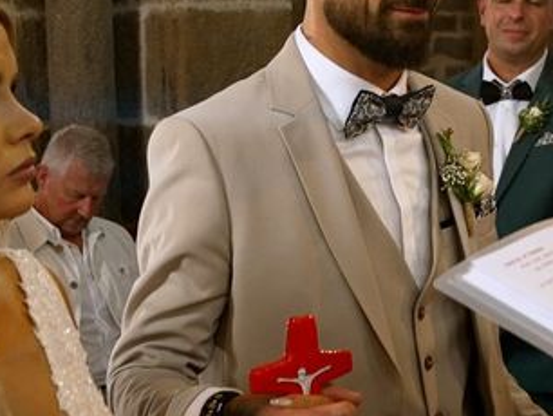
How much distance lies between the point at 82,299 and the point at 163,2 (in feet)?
3.46

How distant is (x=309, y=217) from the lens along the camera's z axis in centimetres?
163

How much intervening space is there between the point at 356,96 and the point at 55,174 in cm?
215

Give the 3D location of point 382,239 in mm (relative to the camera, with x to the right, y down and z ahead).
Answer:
(162, 48, 1649)

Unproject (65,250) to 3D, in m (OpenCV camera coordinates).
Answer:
(-0.71, 0.14, 3.72)

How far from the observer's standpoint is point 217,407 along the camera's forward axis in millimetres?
1485

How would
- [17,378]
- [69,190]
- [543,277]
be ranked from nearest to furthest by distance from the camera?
[543,277] → [17,378] → [69,190]

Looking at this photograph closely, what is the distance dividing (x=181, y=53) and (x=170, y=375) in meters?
2.30

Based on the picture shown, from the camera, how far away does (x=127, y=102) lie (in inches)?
157

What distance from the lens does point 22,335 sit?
61.8 inches

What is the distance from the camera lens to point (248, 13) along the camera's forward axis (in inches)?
147

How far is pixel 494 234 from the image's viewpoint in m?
1.80

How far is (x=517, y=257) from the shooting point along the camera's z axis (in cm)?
101

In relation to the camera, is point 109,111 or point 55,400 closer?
point 55,400

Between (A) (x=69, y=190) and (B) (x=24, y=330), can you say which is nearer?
(B) (x=24, y=330)

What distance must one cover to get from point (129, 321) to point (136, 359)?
0.08 meters

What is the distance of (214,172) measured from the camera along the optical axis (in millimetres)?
1615

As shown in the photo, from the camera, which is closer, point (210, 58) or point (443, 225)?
point (443, 225)

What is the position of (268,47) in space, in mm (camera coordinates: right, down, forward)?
(-28, -564, 3814)

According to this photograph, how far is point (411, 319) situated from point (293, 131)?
13.4 inches

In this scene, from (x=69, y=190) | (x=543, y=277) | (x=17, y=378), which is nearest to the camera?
(x=543, y=277)

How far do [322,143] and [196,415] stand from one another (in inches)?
17.8

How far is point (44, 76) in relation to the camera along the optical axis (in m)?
4.00
